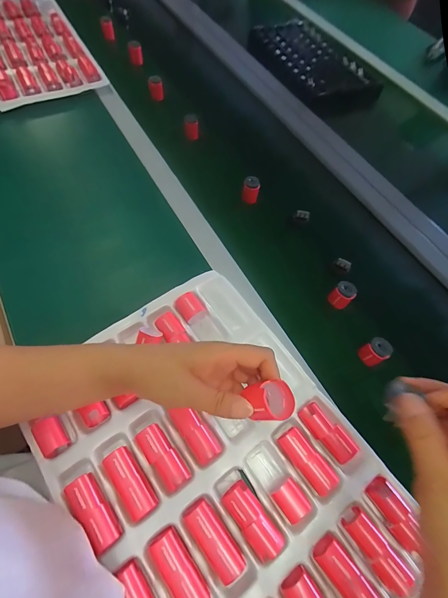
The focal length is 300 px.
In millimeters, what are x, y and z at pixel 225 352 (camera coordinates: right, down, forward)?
(2, 46, 265)

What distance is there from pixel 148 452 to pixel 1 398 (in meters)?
0.158

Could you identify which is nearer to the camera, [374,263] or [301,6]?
[374,263]

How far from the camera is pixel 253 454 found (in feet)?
1.227

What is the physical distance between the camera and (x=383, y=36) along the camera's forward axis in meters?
1.229

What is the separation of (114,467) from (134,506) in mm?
44

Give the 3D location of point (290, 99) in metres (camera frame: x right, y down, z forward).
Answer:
(0.165, -0.494, 0.754)

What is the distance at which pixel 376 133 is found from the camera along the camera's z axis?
84.2 cm

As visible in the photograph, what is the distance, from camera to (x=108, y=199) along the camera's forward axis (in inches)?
22.20

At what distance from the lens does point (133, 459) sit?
35.1 cm

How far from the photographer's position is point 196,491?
33.9 cm

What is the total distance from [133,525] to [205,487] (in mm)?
82

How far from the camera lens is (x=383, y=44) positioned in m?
1.251

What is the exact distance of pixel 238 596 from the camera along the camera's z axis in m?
0.304

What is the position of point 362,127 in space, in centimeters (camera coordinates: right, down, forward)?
(37.9, -46.8, 83.3)

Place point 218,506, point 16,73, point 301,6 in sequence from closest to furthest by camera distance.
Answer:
point 218,506 < point 16,73 < point 301,6

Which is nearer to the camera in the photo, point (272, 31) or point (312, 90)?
point (312, 90)

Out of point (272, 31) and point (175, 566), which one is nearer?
point (175, 566)

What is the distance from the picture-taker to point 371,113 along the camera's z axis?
2.654 feet

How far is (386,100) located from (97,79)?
714 millimetres

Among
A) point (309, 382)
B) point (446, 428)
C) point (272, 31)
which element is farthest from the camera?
point (272, 31)

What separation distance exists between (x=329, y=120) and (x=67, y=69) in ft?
2.079

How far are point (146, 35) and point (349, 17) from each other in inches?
31.76
